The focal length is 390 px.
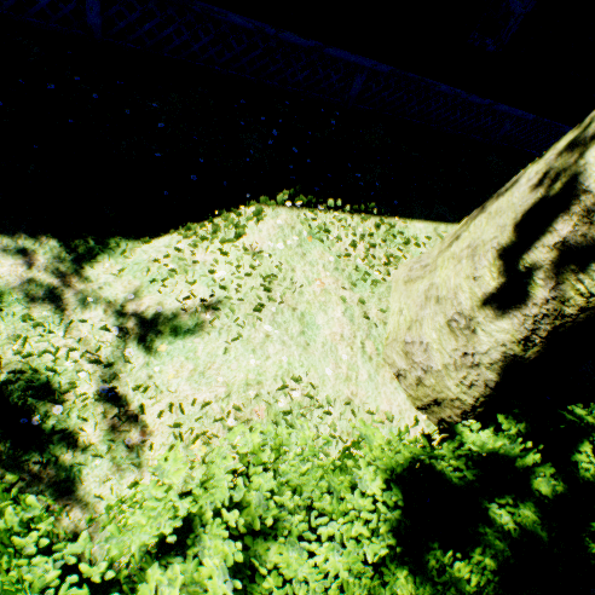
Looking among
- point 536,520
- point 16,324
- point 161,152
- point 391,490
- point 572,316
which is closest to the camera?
point 391,490

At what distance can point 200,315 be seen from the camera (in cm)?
413

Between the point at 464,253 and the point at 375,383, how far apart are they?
70.6 inches

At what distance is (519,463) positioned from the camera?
2.74 meters

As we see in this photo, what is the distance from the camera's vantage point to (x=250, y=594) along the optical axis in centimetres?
179

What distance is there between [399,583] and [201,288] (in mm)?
3259

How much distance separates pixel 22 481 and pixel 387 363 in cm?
363

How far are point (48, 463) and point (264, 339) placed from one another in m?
2.14

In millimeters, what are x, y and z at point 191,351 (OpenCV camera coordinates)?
(-1067, 554, 3922)

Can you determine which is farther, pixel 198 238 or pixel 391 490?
pixel 198 238

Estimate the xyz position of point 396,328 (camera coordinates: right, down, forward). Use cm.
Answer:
(121, 39, 470)

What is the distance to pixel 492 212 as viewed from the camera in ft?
14.0

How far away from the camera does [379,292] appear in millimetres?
5190

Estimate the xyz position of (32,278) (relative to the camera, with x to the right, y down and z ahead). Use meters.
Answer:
(-2.71, -0.18, 4.07)

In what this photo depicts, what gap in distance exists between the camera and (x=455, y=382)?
3.90 metres

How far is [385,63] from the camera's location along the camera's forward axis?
844cm

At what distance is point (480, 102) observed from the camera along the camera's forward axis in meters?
9.80

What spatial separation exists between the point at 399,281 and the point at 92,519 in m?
4.28

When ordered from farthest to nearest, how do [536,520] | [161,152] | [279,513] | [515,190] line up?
[161,152], [515,190], [536,520], [279,513]

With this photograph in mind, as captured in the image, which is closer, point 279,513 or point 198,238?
point 279,513

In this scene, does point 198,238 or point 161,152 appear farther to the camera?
point 161,152

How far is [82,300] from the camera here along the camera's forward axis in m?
4.12

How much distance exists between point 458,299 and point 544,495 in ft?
6.66
